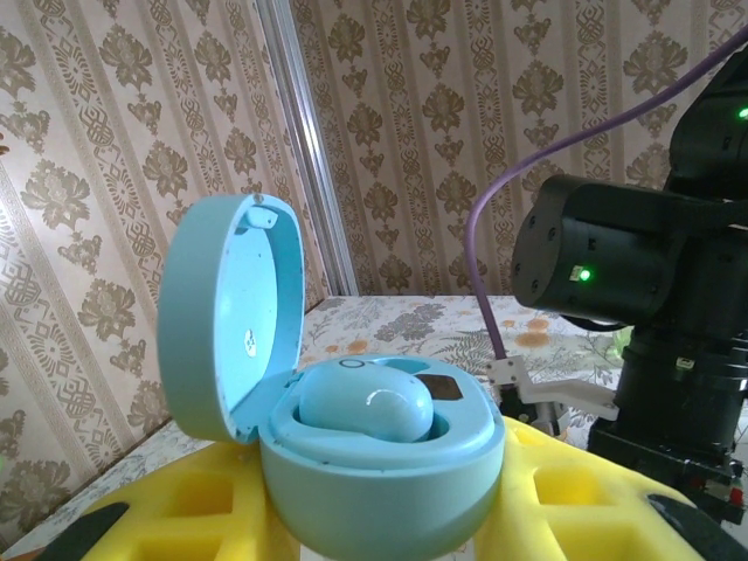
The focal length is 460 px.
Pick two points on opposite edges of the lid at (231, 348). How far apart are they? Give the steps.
Actual span ≈ 4.1 cm
Opposite edges: (231, 196), (231, 440)
Span in the image = 440 - 196 = 244 px
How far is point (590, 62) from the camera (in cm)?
59.2
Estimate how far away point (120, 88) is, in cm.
54.3
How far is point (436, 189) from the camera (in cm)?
75.9
